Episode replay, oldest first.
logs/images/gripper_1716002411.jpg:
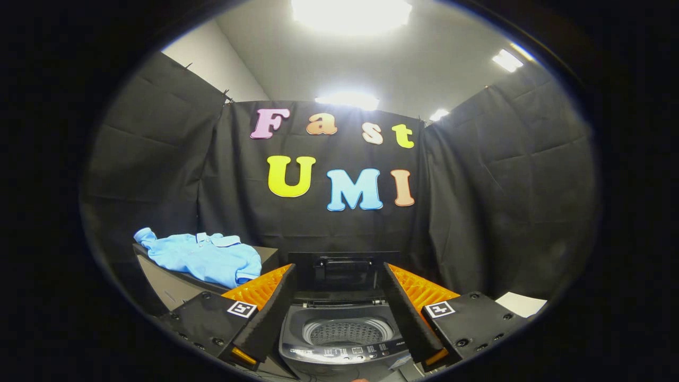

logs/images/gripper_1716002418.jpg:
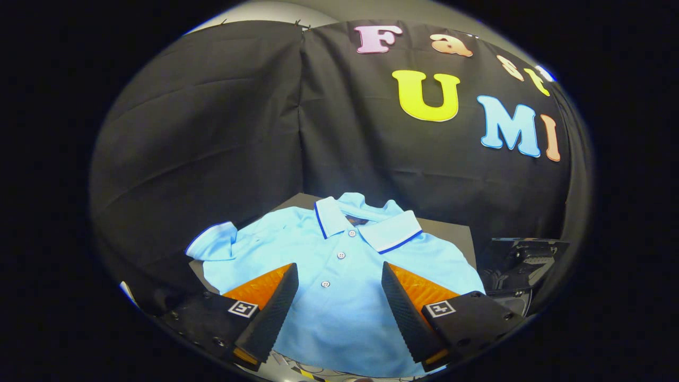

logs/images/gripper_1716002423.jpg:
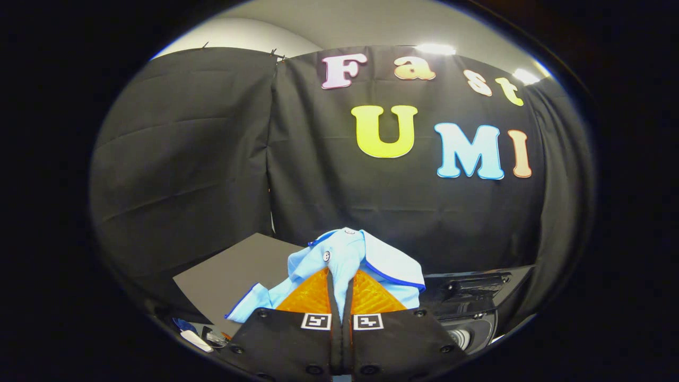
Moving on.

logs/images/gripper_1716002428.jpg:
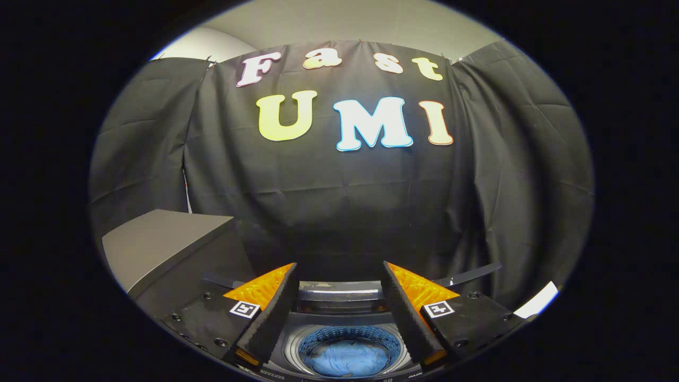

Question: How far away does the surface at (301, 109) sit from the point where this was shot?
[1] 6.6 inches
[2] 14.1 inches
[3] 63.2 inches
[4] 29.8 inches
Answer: [4]

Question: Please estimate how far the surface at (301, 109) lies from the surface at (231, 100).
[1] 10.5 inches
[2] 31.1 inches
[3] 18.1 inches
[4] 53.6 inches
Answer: [3]

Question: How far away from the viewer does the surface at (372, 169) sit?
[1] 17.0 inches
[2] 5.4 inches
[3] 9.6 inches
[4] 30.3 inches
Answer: [4]

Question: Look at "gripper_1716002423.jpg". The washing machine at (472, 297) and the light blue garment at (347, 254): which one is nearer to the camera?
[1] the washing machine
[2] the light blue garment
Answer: [2]

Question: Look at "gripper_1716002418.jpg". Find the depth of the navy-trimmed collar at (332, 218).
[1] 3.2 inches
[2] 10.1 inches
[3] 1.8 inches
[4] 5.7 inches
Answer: [2]

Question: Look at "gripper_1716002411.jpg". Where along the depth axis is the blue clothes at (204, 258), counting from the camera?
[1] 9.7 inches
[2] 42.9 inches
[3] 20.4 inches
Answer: [1]

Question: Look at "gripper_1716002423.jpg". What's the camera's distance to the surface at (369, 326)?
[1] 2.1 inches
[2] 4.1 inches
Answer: [1]

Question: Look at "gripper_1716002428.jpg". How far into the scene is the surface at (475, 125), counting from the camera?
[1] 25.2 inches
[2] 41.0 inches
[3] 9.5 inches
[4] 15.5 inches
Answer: [1]

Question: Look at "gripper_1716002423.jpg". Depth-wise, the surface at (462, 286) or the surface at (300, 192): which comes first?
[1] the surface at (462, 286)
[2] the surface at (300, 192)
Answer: [1]

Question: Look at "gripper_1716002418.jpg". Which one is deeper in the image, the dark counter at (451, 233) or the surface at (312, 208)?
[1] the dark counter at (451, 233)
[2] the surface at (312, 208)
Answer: [2]

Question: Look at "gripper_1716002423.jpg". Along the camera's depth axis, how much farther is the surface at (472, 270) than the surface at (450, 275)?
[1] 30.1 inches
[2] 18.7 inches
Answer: [2]

